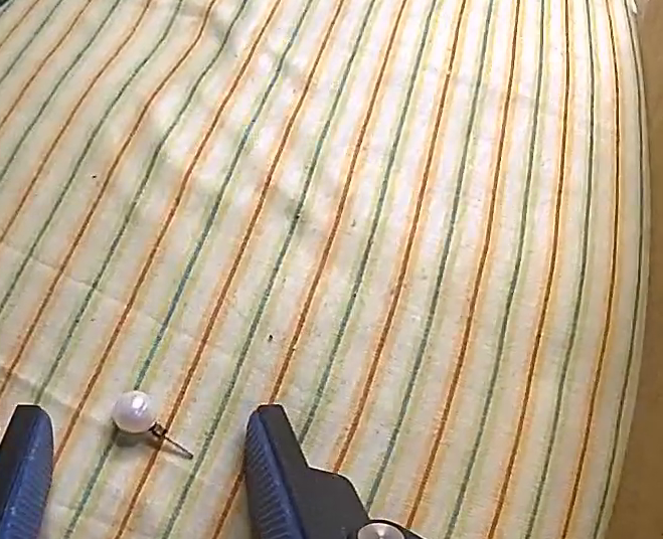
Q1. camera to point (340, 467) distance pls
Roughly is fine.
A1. Around 126 millimeters.

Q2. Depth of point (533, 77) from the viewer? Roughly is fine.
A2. Around 179 millimeters.

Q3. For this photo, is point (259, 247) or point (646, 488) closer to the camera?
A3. Point (646, 488).

